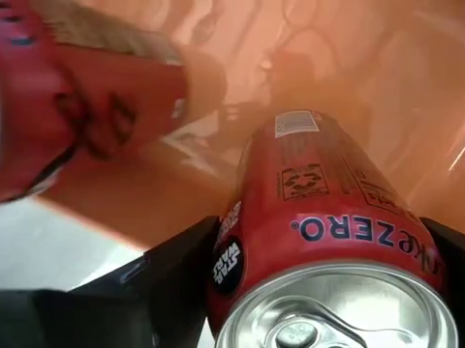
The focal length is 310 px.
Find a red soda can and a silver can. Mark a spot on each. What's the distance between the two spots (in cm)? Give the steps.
Red soda can: pixel (325, 280), depth ≈ 6.5 cm
Silver can: pixel (331, 304), depth ≈ 6.8 cm
Difference across the image ≈ 0.6 cm
Depth difference = 6.8 − 6.5 = 0.3 cm
Total distance = √(difference across the image² + depth difference²) = √(0.6² + 0.3²) = 0.7 cm
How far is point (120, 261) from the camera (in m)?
0.232
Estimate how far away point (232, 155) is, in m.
0.201
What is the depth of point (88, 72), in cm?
9.9
